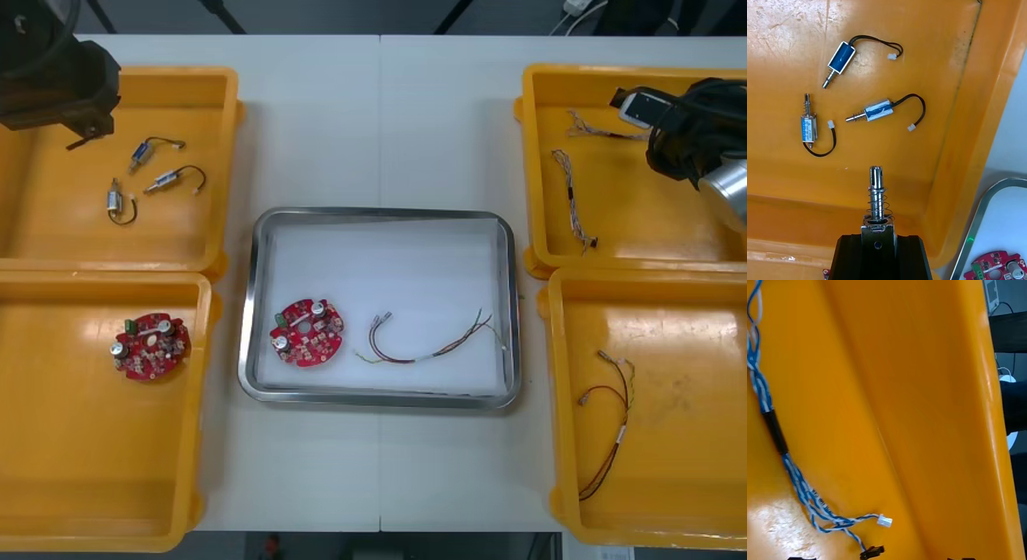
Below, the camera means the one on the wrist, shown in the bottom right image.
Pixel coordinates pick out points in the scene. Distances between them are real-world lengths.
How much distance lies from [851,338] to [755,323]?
45 millimetres

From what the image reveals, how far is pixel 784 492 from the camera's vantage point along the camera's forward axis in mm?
126

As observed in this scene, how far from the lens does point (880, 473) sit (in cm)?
16.7

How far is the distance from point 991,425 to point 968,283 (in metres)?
0.057

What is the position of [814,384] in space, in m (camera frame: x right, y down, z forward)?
(-0.033, -0.016, 0.132)

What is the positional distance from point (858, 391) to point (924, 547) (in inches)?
5.02

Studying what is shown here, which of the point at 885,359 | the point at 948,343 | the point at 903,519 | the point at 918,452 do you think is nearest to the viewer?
the point at 948,343

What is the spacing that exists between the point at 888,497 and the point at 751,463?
86 mm

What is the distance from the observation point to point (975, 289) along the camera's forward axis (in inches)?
3.95

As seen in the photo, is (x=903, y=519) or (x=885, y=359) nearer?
(x=885, y=359)

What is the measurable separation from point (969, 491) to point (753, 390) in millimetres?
113

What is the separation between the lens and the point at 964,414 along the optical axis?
0.124m

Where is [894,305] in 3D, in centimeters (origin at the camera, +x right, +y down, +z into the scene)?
(0.3, -4.5, 11.5)

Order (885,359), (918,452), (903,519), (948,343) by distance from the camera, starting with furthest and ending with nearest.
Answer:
(903,519)
(918,452)
(885,359)
(948,343)

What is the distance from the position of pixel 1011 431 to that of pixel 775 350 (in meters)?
0.641

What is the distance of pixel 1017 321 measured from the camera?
306mm

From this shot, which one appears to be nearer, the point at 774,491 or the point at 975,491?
the point at 774,491

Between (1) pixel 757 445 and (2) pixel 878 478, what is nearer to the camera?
(1) pixel 757 445

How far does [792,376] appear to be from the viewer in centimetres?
12.4

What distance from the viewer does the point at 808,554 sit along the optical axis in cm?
13.7

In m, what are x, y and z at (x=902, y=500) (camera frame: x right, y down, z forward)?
(0.010, 0.052, 0.183)

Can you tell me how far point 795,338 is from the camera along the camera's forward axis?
0.123 meters

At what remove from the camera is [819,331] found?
0.131 meters
